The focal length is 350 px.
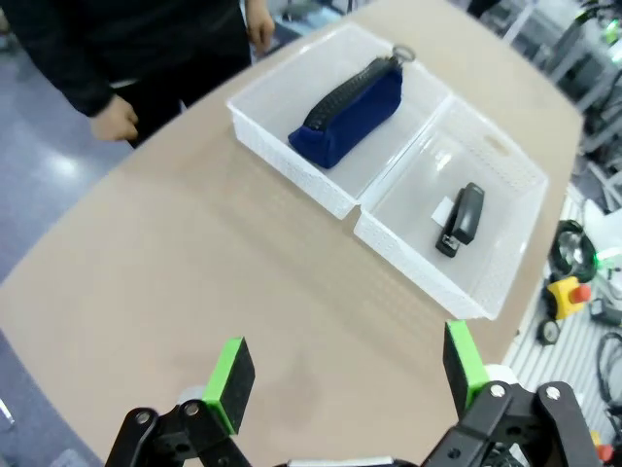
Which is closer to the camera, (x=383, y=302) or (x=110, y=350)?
(x=110, y=350)

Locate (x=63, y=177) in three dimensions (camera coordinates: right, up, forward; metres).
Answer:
(-1.175, 0.290, 1.363)

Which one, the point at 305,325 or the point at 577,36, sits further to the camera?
the point at 577,36

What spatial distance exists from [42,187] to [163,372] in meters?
1.527

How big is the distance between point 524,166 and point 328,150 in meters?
0.333

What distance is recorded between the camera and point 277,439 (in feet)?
1.175

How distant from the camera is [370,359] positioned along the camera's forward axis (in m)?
0.412

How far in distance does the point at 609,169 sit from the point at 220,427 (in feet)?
9.856

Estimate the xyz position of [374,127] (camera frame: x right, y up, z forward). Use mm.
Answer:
(98, 173, 526)

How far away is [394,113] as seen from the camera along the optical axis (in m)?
0.560

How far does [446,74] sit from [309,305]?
548mm

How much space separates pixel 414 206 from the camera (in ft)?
1.637

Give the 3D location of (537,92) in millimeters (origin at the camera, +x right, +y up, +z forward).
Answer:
(566, 365, 701)

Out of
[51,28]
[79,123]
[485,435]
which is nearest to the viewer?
[485,435]

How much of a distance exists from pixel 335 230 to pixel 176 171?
0.232 m

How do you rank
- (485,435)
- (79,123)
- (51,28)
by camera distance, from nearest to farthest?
(485,435)
(51,28)
(79,123)

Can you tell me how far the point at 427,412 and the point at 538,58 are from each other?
120.22 inches

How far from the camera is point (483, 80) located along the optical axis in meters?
0.660

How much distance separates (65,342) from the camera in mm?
346

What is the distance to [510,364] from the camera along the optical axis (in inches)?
22.88

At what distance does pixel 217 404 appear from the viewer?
97 mm

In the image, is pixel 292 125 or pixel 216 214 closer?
pixel 216 214

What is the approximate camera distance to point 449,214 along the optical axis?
508 mm
